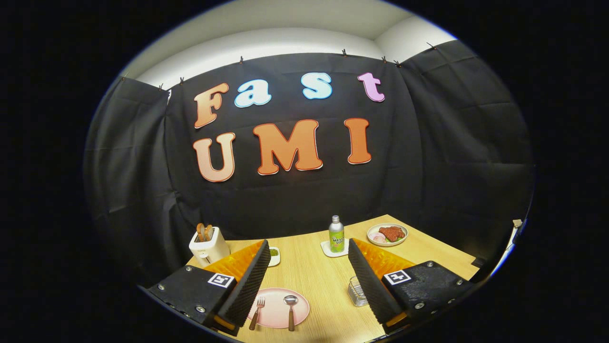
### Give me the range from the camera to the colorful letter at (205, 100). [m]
It's about 0.750m away.

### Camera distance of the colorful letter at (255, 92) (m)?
0.788m from the camera.

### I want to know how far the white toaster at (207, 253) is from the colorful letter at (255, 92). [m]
I get 0.995m.

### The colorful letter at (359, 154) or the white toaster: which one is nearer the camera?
Closer: the white toaster

